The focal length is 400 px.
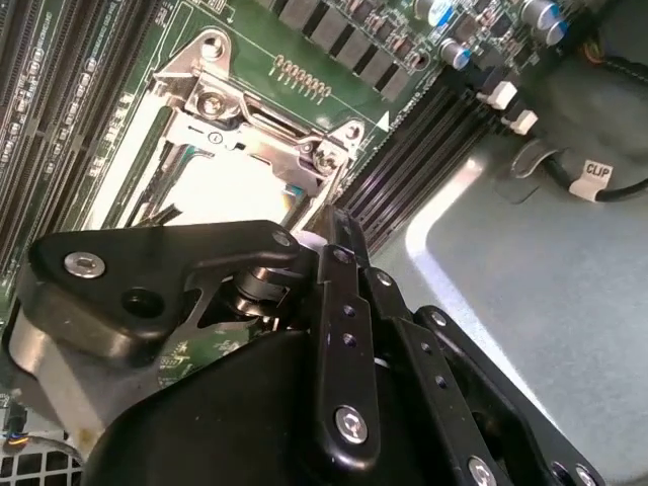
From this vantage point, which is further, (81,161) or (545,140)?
(545,140)

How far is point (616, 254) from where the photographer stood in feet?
0.444

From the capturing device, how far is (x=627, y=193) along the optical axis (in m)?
0.131

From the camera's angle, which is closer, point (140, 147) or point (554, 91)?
point (140, 147)

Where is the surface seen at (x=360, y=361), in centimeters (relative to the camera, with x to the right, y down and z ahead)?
(0.7, 2.3, 7.6)

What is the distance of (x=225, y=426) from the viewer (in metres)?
0.060

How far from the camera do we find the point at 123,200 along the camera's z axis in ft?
0.421

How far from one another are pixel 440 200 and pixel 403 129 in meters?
0.049

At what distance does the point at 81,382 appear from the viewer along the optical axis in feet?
0.206

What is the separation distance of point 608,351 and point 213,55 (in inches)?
6.08

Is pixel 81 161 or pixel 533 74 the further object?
pixel 533 74

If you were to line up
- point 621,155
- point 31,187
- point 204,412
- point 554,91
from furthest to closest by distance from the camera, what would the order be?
point 554,91
point 621,155
point 31,187
point 204,412

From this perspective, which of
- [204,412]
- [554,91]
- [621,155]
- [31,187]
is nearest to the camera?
[204,412]

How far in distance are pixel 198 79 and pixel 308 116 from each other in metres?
0.038

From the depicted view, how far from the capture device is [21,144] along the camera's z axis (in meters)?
0.106

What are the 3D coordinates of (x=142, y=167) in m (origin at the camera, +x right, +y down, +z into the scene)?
(-0.056, -0.023, 0.123)

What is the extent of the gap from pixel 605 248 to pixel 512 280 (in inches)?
1.33

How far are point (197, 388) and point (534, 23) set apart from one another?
0.490ft

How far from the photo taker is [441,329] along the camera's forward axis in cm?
10.8

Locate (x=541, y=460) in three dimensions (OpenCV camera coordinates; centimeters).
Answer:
(4.1, 4.1, 7.5)

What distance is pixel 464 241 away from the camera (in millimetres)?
178

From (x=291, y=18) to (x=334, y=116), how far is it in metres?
0.038

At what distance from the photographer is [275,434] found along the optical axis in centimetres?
6.3
